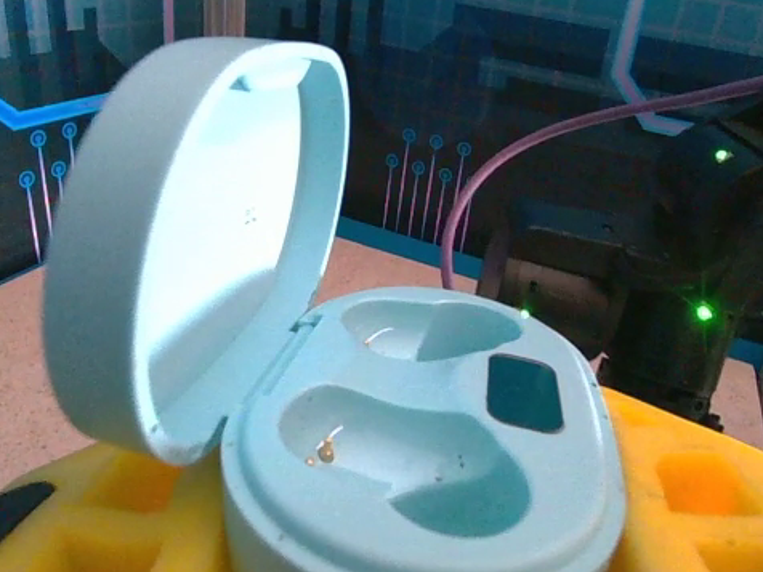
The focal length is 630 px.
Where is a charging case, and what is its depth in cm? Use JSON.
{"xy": [407, 433], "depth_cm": 6.2}
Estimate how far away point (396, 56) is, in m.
0.752
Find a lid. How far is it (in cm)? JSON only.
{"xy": [194, 228], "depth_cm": 6.7}
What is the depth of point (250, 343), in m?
0.081
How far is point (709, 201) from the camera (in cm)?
26.2
